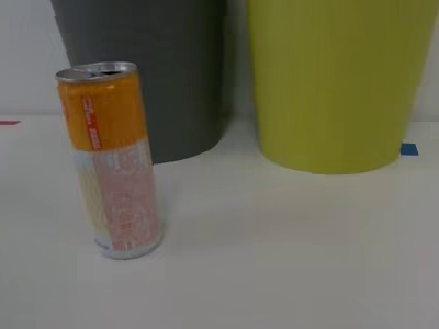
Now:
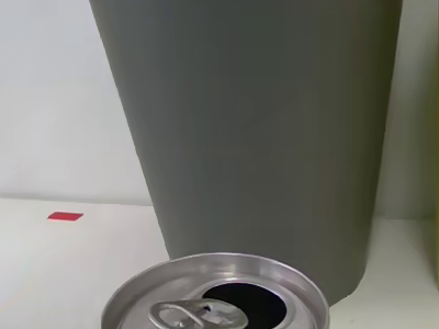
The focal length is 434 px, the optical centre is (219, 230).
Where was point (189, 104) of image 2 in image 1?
[99, 17]
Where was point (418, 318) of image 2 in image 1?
[242, 160]
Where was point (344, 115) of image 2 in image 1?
[189, 29]
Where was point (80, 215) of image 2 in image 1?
[17, 121]
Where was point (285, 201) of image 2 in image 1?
[158, 80]
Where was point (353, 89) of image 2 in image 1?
[193, 14]
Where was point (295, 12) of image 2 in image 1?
out of view
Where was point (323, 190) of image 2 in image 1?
[180, 75]
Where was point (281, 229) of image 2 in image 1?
[157, 99]
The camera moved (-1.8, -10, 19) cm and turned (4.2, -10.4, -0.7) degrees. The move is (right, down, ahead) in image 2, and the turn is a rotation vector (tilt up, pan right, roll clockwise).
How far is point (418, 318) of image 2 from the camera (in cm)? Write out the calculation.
Match in image 1: (242, 160)
Lens distortion: small
Without the rotation = (242, 160) rotated by (-4.2, 10.4, 0.7) degrees = (323, 192)
Parallax in y = 192 − 318 = -126 px
Pixels from centre = 192 − 230 = -38 px
Depth = (focal length × move down − pixels from centre × move ahead) / parallax = (434 × (-10) − (-38) × 19) / (-126) = (-4340 − (-722)) / (-126) = -3618 / (-126) = 28.7 cm
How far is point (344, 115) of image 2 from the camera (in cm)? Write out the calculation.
Match in image 1: (189, 29)
Lens distortion: small
Without the rotation = (189, 29) rotated by (-4.2, 10.4, 0.7) degrees = (270, 66)
Parallax in x = 270 − 344 = -74 px
Pixels from centre = 270 − 219 = 51 px
Depth = (focal length × move right − pixels from centre × move ahead) / parallax = (434 × (-1.8) − 51 × 19) / (-74) = (-781.2 − 969) / (-74) = -1750.2 / (-74) = 23.7 cm
